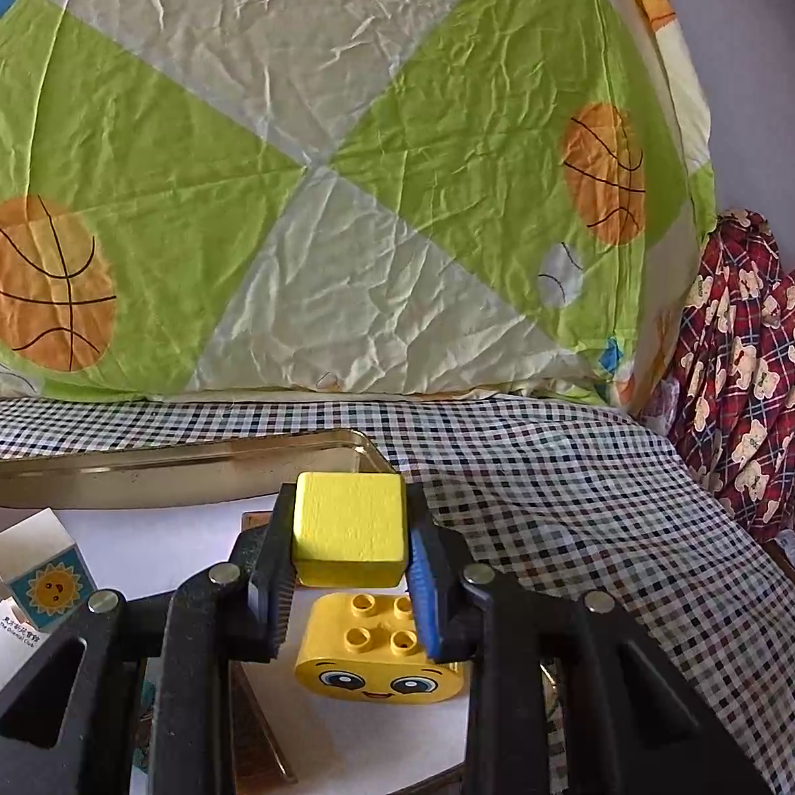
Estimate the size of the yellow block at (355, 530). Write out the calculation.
Actual size ≈ 2.9 cm
Endpoints: (293, 530), (406, 530)
Size in pixels = 406 - 293 = 113 px
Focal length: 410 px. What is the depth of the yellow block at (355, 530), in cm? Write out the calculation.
Depth = focal length * actual size / size in pixels = 410 * 2.9 / 113 = 10.5 cm
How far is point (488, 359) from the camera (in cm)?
38.5
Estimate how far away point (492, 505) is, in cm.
26.1
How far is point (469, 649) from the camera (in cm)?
6.4
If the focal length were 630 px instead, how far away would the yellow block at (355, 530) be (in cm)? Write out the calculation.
Depth = focal length * actual size / size in pixels = 630 * 2.9 / 113 = 16.2 cm
